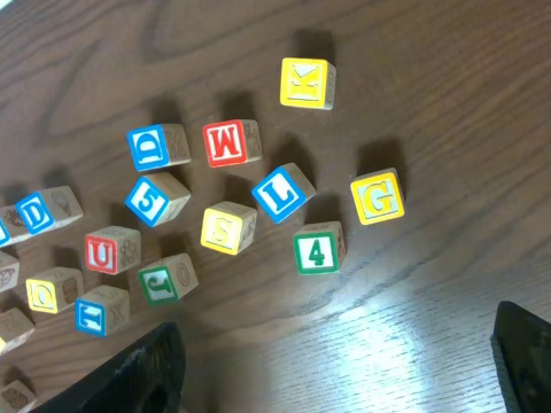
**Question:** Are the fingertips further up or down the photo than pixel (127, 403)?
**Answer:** up

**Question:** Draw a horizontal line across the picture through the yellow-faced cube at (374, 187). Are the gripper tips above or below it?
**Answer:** below

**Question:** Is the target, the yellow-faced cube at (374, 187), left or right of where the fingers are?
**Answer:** right

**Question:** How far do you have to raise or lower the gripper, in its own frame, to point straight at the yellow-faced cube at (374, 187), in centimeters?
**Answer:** 2.0 down

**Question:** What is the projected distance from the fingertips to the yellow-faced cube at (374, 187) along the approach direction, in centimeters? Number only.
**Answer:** 15.5

